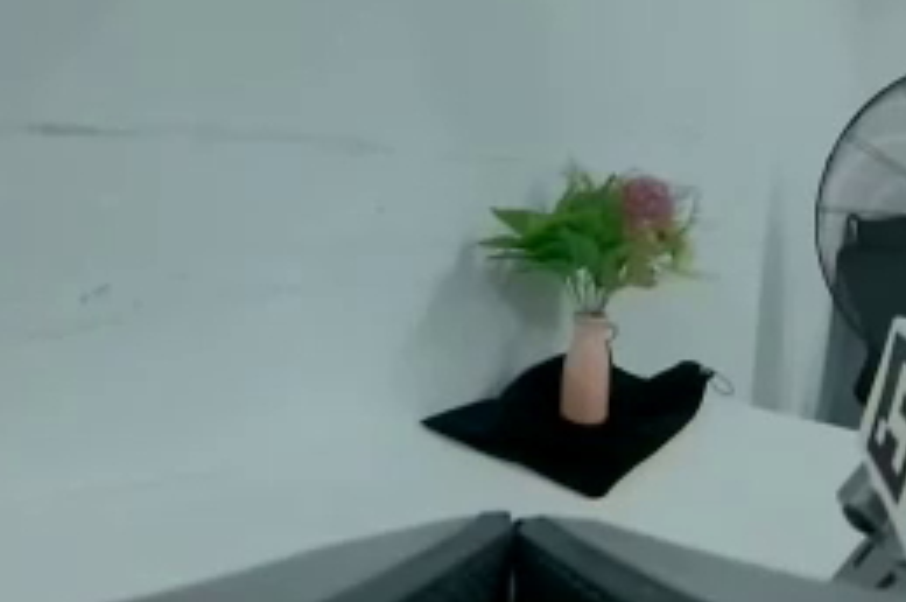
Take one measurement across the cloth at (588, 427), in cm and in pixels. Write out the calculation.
True size ≈ 29.0 cm
Edge pixels: (432, 419), (680, 432)
Apparent size = √((680 - 432)² + (432 - 419)²) = 248 px
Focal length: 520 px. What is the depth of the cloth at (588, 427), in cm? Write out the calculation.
Distance = focal length · true size / apparent size = 520 · 29.0 / 248 = 60.8 cm
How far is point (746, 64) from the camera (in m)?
1.16
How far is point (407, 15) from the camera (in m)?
0.54
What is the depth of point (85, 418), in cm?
35.4
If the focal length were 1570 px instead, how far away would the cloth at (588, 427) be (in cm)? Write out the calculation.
Distance = focal length · true size / apparent size = 1570 · 29.0 / 248 = 183.6 cm
